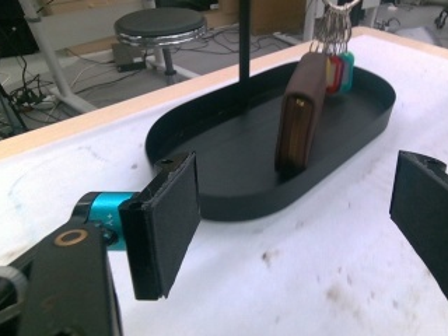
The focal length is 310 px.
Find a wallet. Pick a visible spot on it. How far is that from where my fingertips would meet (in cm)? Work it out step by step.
Where the fingertips would meet: at (294, 188), depth ≈ 11.4 cm
Wallet: at (303, 102), depth ≈ 21.8 cm
Ahead = object depth − fingertip depth = 21.8 − 11.4 = 10.4 cm
Right of the fingertips ≈ 1.5 cm
Down from the fingertips ≈ -5.4 cm
Total distance = √(ahead² + right² + down²) = √(10.4² + 1.5² + (-5.4)²) = 11.8 cm
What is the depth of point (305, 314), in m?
0.186
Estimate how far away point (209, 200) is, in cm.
22.3
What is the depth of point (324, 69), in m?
0.269
